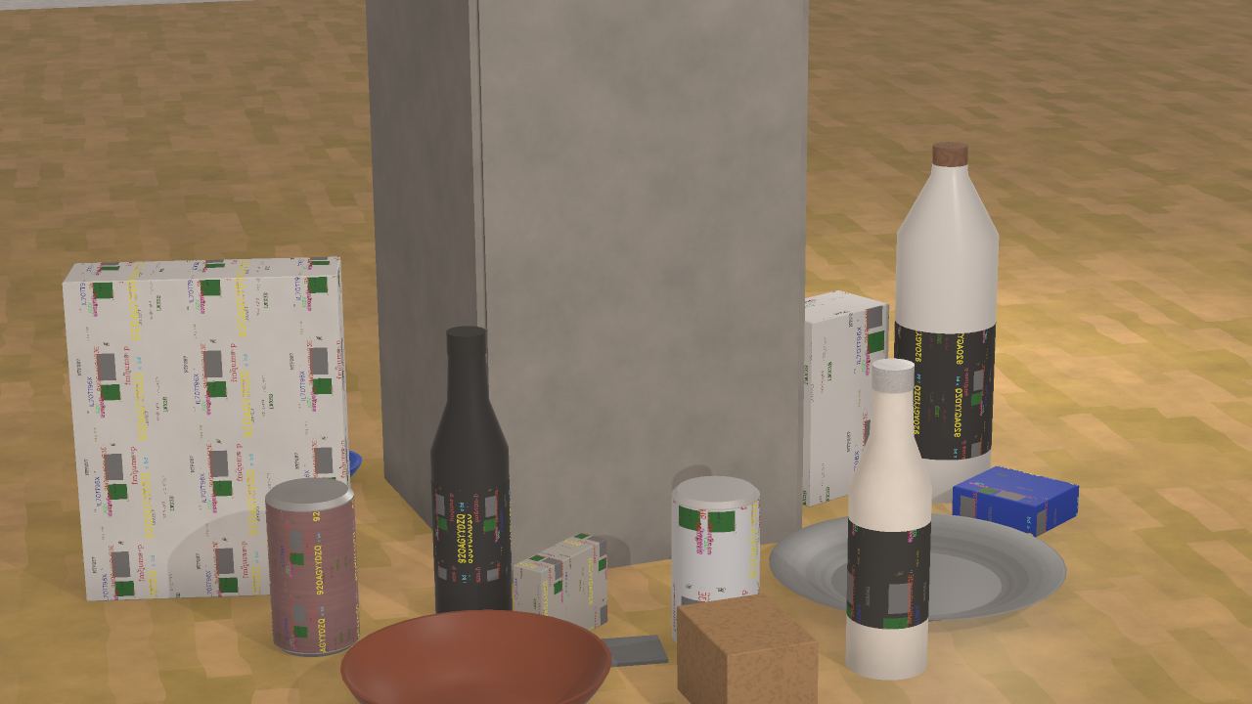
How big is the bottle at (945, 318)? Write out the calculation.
Actual size ≈ 31.7 cm
Opposite edges: (941, 503), (950, 142)
Apparent size = √((950 − 941)² + (503 − 142)²) = 361 px
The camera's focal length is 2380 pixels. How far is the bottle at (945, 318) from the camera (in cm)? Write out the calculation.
Depth = focal length × actual size ÷ apparent size = 2380 × 31.7 ÷ 361 = 209.0 cm
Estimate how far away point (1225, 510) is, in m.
2.067
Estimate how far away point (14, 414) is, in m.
2.364
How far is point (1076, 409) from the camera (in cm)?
234.9
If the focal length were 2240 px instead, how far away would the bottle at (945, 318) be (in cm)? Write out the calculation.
Depth = focal length × actual size ÷ apparent size = 2240 × 31.7 ÷ 361 = 196.7 cm
